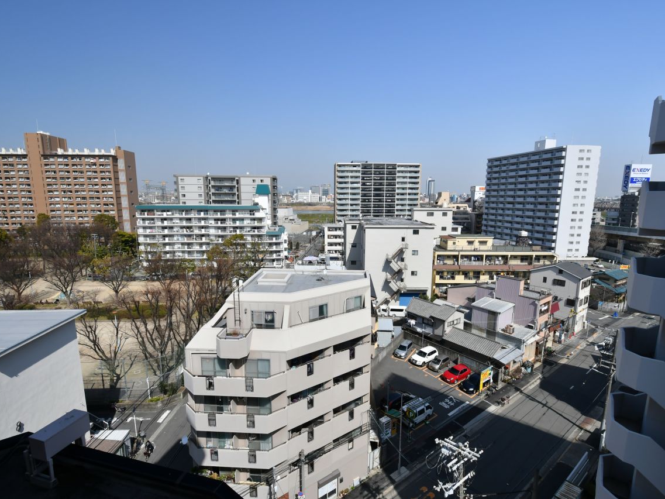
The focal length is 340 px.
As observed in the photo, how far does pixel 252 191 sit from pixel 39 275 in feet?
110

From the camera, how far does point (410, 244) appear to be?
32352 mm

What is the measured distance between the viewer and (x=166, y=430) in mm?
16996

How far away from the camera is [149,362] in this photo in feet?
72.0

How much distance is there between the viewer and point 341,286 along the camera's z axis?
13.3 meters

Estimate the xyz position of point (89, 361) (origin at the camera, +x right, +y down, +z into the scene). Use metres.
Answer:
(-16.79, 7.73, 23.40)

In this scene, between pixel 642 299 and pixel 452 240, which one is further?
pixel 452 240

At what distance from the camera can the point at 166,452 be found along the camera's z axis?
15366mm

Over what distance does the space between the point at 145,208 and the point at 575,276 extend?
48.3 m

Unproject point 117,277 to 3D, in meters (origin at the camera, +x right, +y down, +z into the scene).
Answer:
(-22.40, 2.93, 35.23)

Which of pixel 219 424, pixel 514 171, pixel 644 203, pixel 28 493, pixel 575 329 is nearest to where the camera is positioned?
pixel 28 493

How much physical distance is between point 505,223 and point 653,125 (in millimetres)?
61891

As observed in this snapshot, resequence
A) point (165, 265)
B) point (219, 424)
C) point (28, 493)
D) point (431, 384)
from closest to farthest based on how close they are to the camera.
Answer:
point (28, 493) → point (219, 424) → point (431, 384) → point (165, 265)

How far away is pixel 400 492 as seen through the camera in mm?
13238

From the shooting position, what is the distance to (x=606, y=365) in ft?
70.5

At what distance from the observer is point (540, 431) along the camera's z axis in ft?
54.1

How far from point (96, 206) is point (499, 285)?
65.8 metres

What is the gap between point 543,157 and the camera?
52915 mm

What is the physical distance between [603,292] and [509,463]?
29.0m

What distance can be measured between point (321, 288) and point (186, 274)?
23111 millimetres

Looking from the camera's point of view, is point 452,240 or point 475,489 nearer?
point 475,489

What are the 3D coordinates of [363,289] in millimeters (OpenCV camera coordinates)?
(1237, 1627, 13768)

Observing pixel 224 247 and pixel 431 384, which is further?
pixel 224 247
